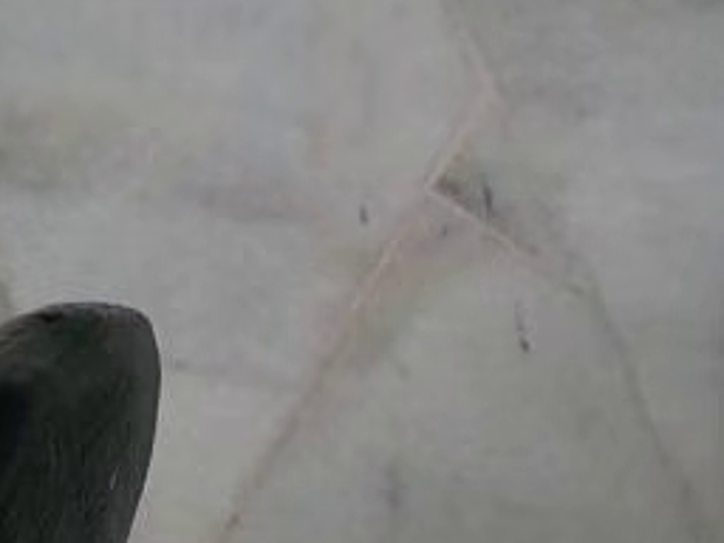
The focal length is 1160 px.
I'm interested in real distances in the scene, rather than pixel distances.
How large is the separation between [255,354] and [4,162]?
0.712 ft

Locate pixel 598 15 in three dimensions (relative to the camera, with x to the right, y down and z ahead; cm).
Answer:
(13.4, -14.8, 64.9)

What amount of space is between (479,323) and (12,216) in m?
0.31

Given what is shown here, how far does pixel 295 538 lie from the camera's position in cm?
67.7

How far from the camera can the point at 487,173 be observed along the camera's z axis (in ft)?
2.17

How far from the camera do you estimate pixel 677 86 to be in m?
0.64

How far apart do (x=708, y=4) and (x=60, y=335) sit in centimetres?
60.8

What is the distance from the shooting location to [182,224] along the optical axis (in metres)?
0.71

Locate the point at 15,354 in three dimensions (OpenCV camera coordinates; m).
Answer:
(-0.025, 0.006, 0.082)

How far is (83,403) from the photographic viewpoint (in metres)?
0.08

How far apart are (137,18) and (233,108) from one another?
0.09 metres

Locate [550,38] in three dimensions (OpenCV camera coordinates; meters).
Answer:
(0.107, -0.136, 0.655)

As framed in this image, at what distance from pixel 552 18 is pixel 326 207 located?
6.82 inches

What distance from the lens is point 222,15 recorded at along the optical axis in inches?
27.86

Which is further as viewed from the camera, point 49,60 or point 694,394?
point 49,60

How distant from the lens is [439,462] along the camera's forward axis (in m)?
0.66

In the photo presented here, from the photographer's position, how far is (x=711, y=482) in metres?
0.62

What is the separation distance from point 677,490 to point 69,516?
589 mm

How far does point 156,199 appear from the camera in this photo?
2.340 ft
